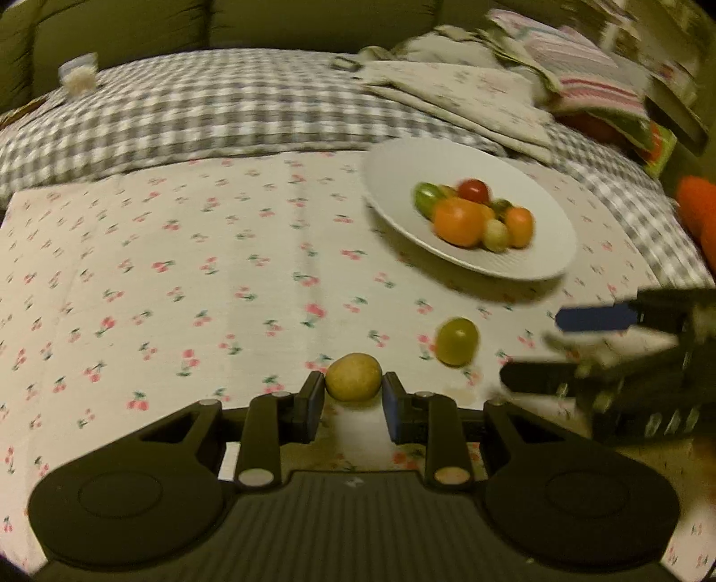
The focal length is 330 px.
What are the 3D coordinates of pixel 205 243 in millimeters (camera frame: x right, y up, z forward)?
(-117, 45, 242)

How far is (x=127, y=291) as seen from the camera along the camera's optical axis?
204 millimetres

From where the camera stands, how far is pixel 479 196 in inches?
11.23

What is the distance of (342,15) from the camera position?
579mm

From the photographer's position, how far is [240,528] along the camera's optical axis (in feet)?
0.150

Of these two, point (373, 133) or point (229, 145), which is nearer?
point (229, 145)

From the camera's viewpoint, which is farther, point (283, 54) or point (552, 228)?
point (283, 54)

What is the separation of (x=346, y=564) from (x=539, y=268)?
0.813 feet

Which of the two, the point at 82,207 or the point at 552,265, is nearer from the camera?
the point at 552,265

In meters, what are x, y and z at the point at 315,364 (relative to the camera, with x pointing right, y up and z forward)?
(-0.022, -0.037, 0.192)

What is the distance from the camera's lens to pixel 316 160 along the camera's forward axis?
33.0cm

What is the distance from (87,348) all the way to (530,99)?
2.265 feet

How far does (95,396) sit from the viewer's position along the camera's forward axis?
153mm

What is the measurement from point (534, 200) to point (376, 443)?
0.289 metres

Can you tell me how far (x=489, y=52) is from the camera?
0.527 m

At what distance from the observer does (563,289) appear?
0.867 feet

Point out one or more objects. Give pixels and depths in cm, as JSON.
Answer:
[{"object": "yellow fruit", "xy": [352, 376], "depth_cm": 14.6}]

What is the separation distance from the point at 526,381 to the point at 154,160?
0.390 m
